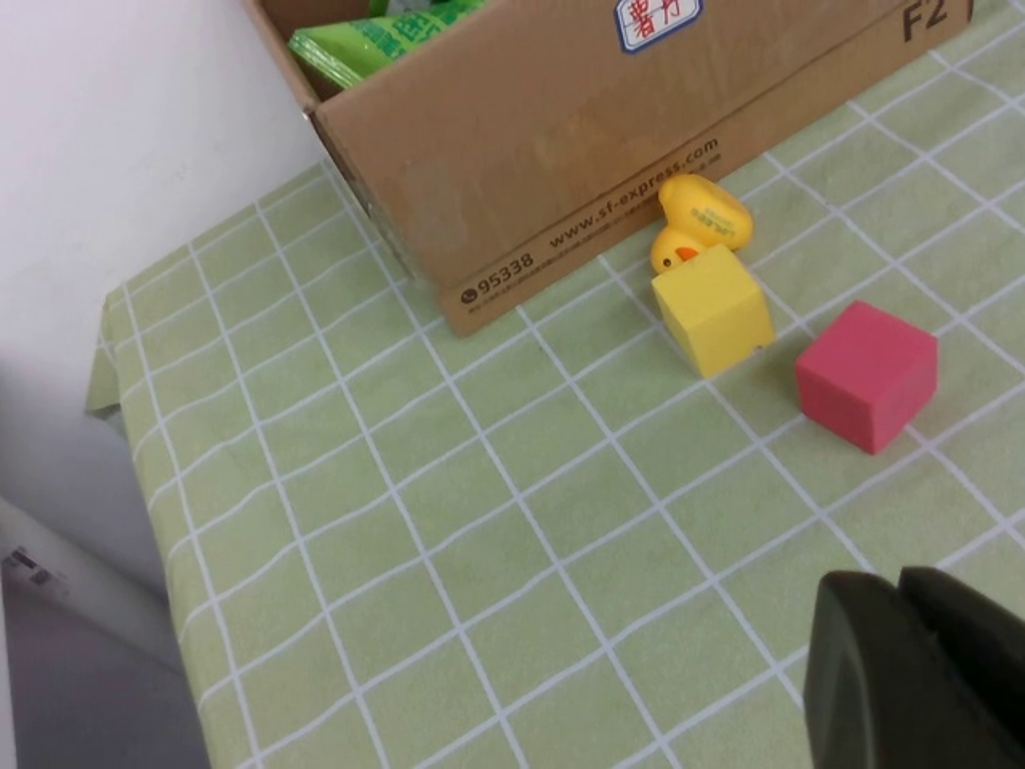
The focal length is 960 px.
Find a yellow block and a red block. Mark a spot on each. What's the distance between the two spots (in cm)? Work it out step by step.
Yellow block: pixel (713, 305), depth: about 41.6 cm
Red block: pixel (867, 375), depth: about 37.4 cm
Difference across the image: about 5.9 cm
Depth difference = 41.6 - 37.4 = 4.2 cm
Total distance = sqrt(difference across the image^2 + depth difference^2) = sqrt(5.9^2 + 4.2^2) = 7.2 cm
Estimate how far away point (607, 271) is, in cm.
49.7
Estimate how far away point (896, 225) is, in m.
0.456
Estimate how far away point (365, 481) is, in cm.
47.2
